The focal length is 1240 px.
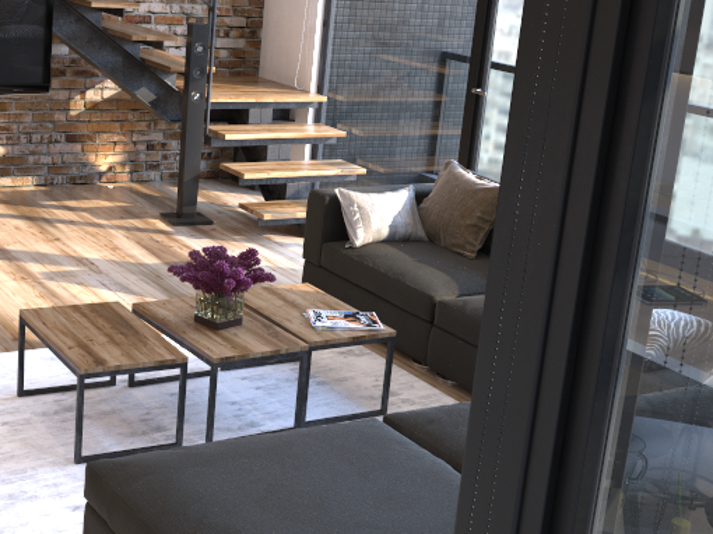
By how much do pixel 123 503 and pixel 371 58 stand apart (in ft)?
16.4

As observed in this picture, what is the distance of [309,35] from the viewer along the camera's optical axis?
823 cm

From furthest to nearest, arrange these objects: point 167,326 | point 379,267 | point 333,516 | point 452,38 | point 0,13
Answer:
point 452,38, point 0,13, point 379,267, point 167,326, point 333,516

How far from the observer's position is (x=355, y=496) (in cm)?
333

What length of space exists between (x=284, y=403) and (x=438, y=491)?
1543 mm

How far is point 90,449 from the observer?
430 centimetres

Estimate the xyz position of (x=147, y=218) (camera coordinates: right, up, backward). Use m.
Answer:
(-1.29, 0.30, -7.55)

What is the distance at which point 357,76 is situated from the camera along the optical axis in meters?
7.93

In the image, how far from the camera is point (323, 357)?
546cm

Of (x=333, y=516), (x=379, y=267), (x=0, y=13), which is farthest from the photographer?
(x=0, y=13)

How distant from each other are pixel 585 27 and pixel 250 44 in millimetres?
7655

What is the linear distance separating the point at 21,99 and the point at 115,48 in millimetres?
752

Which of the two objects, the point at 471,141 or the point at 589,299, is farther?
the point at 471,141

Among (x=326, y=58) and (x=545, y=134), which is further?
(x=326, y=58)

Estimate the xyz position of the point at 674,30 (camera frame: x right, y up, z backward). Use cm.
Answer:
(30, 22, -120)

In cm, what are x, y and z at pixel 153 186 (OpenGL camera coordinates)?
(-140, 55, -843)

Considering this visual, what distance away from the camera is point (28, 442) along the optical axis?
4.30 meters

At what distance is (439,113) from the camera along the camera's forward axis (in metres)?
7.27

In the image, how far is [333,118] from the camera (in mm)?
8190

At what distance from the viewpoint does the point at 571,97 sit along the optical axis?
4.13 feet

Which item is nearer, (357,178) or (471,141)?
(471,141)

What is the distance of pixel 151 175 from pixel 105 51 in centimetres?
118

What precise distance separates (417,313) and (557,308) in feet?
13.5
